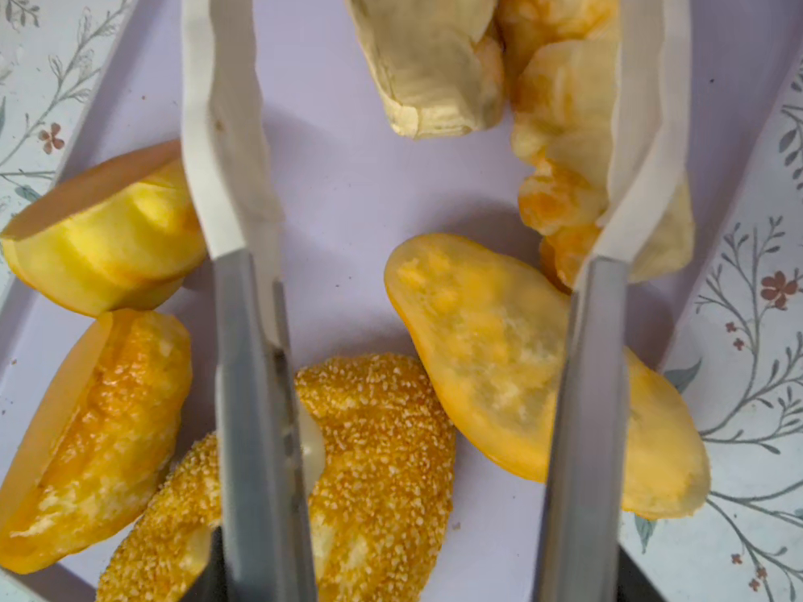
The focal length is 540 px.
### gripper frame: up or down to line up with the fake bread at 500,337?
Down

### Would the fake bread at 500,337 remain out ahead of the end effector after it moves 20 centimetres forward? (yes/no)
No

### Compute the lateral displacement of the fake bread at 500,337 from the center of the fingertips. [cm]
Right 2.9 centimetres

